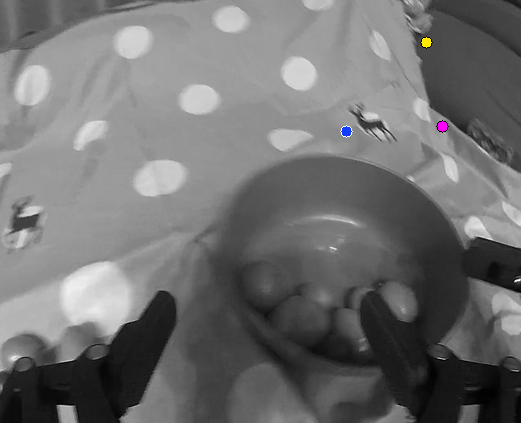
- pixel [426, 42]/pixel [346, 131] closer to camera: pixel [346, 131]
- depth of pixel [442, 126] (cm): 52.9
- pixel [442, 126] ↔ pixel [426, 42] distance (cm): 27.2
